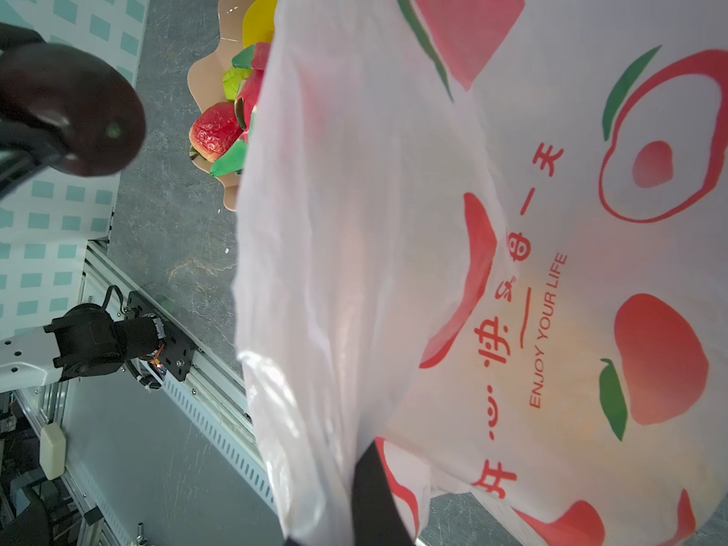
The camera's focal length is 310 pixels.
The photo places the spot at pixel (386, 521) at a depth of 63 millimetres.
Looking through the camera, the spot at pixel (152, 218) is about 540 millimetres away.
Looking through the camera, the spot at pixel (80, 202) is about 614 millimetres away.
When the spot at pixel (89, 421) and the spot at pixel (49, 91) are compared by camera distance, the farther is the spot at pixel (89, 421).
